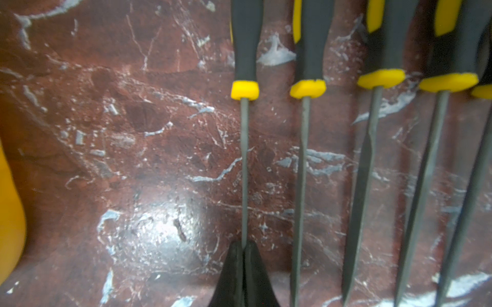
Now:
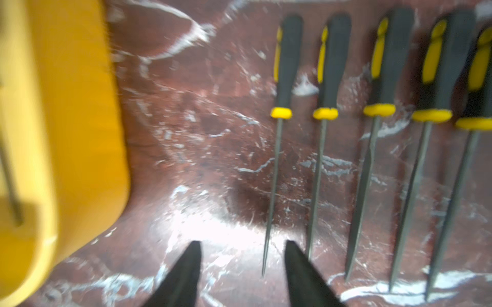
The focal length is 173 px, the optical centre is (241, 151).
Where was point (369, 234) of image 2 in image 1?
[370, 245]
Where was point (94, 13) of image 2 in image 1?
out of view
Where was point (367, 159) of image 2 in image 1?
[365, 148]
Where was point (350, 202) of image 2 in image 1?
[345, 207]
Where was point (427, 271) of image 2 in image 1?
[436, 280]
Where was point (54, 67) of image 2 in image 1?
out of view
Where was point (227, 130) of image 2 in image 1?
[170, 124]
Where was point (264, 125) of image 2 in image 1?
[223, 112]
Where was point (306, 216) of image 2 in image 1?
[289, 232]
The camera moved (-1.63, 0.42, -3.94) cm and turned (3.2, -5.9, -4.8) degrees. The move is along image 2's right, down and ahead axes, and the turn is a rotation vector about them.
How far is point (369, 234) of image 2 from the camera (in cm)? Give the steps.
Same point in image 1: (370, 245)
Lens distortion: small, but non-square pixels can throw off triangulation
Depth ≈ 12.7 cm
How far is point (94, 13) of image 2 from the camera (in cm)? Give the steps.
Same point in image 1: out of view, so can't triangulate
Depth ≈ 12.8 cm
